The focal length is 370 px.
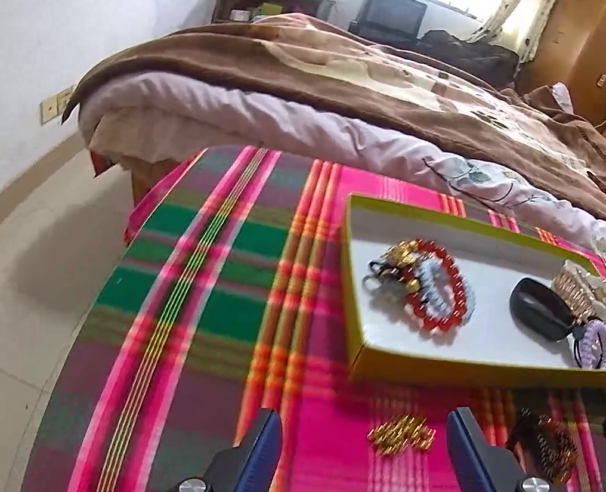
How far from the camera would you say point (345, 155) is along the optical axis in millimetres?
641

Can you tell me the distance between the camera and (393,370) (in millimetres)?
187

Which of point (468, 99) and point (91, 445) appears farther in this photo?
point (468, 99)

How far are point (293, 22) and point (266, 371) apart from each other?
5.787ft

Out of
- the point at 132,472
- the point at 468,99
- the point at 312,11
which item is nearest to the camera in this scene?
the point at 132,472

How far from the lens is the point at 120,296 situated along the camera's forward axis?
21.5cm

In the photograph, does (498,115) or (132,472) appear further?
(498,115)

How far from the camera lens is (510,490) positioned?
0.199 feet

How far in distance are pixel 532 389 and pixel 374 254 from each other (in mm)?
161

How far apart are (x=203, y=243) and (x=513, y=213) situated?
59.6cm

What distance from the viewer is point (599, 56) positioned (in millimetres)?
1424

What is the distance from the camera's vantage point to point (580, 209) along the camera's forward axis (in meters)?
0.720

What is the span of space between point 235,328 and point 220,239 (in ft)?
0.270

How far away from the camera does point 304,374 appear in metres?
0.195

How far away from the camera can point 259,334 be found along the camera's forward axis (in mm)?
212

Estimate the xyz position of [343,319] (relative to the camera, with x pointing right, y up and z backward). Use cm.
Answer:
(2.6, -4.7, -23.1)

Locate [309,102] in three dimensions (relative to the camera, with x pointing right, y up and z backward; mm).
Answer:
(3, 279, -675)
